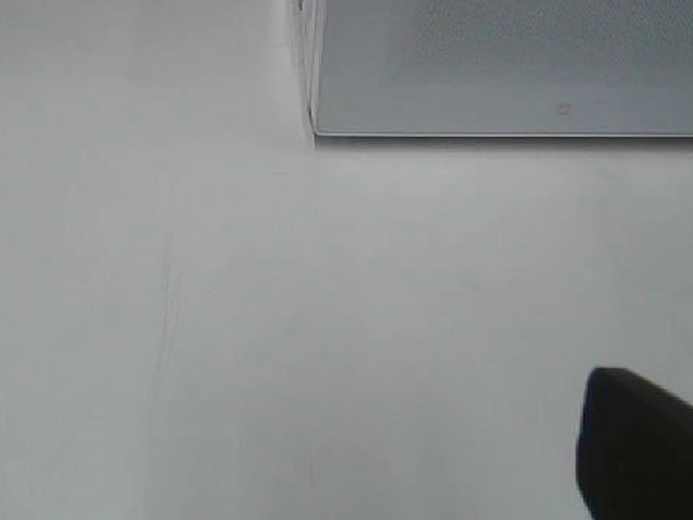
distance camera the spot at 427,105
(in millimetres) 511
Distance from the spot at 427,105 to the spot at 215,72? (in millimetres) 183
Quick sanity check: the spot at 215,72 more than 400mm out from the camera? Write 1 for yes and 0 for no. 1
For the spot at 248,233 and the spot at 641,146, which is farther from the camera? spot at 641,146
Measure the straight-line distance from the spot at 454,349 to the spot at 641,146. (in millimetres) 237
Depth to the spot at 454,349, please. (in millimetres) 428
